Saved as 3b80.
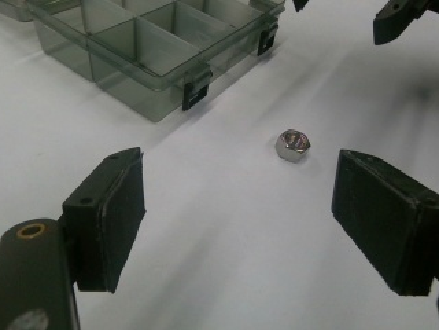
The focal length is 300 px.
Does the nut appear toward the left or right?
right

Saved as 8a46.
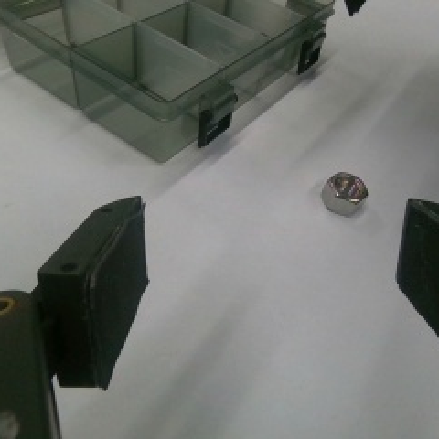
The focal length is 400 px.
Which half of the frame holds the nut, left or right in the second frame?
right

